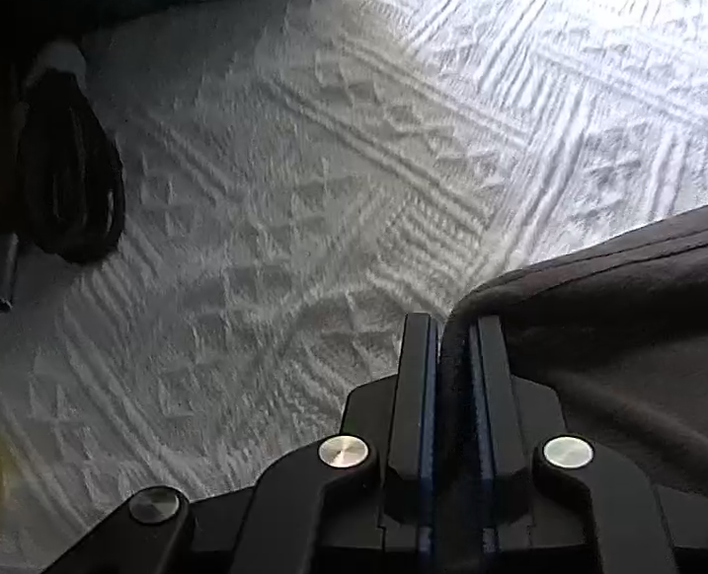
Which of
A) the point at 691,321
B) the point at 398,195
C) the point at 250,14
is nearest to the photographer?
the point at 691,321

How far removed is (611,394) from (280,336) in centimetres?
7.8

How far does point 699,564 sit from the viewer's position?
2.51 inches

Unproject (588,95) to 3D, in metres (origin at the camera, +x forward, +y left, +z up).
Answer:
(0.175, -0.074, 0.060)

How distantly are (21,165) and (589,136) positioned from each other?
0.570ft

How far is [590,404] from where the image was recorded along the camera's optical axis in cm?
11.9

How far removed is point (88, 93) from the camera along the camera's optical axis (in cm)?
22.0

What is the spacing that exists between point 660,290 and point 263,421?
93mm

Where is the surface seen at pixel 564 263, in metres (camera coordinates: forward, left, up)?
(0.132, -0.047, 0.005)

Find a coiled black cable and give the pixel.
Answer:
(57, 170)

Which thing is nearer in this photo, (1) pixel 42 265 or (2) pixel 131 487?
(2) pixel 131 487

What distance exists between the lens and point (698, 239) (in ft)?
0.418

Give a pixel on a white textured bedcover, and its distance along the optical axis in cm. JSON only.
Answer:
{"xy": [403, 120], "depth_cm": 18.2}

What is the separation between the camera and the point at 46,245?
0.544 feet

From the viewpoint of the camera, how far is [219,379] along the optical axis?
5.71 inches

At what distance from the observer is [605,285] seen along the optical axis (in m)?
0.123

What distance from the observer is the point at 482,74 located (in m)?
0.189

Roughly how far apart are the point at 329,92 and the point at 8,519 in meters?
0.164

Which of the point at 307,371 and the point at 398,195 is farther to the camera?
the point at 398,195
